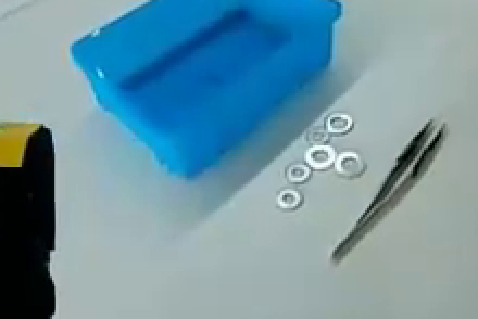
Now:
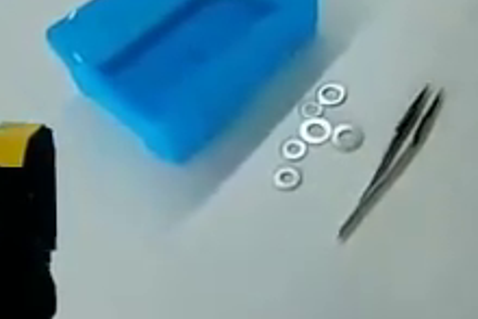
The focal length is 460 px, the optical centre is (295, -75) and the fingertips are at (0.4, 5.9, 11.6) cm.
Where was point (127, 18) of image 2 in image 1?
[149, 38]
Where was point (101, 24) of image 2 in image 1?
[123, 43]
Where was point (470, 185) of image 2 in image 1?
[466, 215]
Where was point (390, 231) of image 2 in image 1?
[388, 253]
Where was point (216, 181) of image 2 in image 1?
[222, 198]
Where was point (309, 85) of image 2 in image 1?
[318, 113]
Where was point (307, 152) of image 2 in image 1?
[310, 177]
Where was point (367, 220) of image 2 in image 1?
[363, 242]
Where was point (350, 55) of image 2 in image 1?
[360, 87]
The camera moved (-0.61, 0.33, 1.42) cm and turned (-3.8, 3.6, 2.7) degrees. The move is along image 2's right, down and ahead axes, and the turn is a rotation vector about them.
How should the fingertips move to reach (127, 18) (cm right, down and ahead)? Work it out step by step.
Same point in image 1: (149, 38)
Lens distortion: too large to triangulate
Depth ≈ 32.1 cm
Right of the camera ≈ -12.6 cm
Down from the camera ≈ 6.9 cm
From the fingertips = (right, down, depth) - fingertips = (-12.6, 6.9, 32.1) - (0.4, 5.9, 11.6) = (-13.0, 1.0, 20.5) cm
Would the fingertips close on that exact spot? no
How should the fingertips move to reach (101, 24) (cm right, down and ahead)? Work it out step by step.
Same point in image 1: (123, 43)
Lens distortion: too large to triangulate
Depth ≈ 30.1 cm
Right of the camera ≈ -13.9 cm
Down from the camera ≈ 7.1 cm
From the fingertips = (right, down, depth) - fingertips = (-13.9, 7.1, 30.1) - (0.4, 5.9, 11.6) = (-14.3, 1.2, 18.5) cm
Would the fingertips close on that exact spot? no
